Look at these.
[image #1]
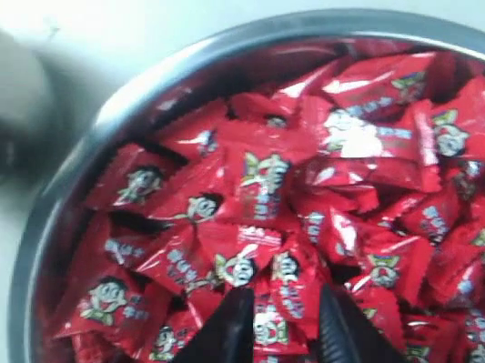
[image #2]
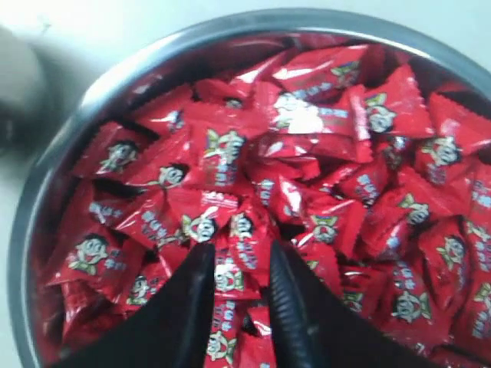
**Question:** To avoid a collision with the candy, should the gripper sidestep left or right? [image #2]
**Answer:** right

